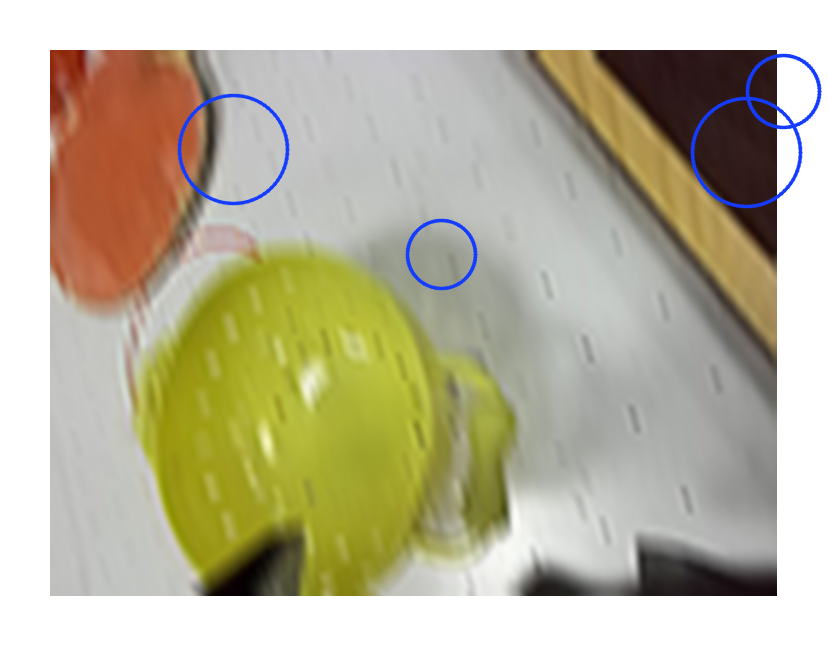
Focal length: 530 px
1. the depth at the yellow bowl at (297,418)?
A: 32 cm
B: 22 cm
B: 22 cm
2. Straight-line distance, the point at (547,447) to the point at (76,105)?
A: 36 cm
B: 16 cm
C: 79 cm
A: 36 cm
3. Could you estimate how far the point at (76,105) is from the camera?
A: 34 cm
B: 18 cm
A: 34 cm
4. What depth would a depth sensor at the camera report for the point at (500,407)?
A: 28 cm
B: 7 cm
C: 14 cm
C: 14 cm
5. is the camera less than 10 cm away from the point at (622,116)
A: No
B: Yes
A: No
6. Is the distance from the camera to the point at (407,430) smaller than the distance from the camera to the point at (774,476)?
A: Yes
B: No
B: No
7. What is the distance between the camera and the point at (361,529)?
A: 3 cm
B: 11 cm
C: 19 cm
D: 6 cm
C: 19 cm
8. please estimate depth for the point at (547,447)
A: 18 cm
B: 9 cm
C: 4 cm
A: 18 cm
